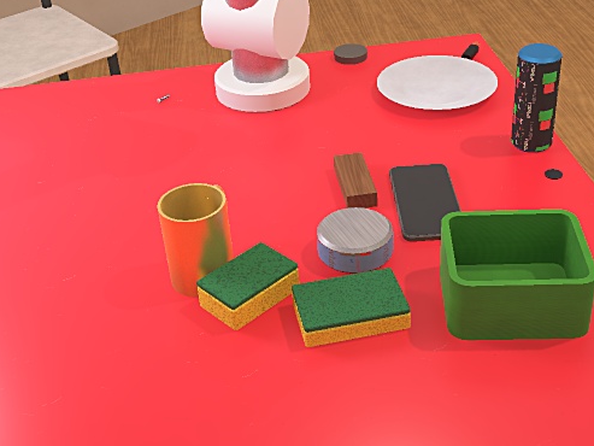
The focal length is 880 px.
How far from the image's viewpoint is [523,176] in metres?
1.103

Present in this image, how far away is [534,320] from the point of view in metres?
0.853

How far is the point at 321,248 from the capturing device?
974 millimetres

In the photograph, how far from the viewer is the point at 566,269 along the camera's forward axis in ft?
3.060

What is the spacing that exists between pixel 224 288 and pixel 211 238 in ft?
0.178

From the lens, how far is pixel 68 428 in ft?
2.669

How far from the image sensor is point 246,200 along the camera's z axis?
110.0 cm

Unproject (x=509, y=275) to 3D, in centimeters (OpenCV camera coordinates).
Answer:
(22.7, 5.6, 94.4)

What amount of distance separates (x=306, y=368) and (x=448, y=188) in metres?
0.337

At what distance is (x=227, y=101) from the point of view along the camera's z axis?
129.4cm

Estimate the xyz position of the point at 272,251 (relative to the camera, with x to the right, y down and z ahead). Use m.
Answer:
(-0.026, 0.031, 0.954)

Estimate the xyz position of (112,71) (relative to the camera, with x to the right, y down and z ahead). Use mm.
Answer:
(-495, -406, 2354)

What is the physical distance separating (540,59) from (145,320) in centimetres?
56.5

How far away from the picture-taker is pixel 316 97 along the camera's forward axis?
1.314 m

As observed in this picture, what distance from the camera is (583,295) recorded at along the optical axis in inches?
32.82

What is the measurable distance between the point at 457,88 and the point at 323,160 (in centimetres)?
26.9

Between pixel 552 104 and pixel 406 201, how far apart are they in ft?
0.762
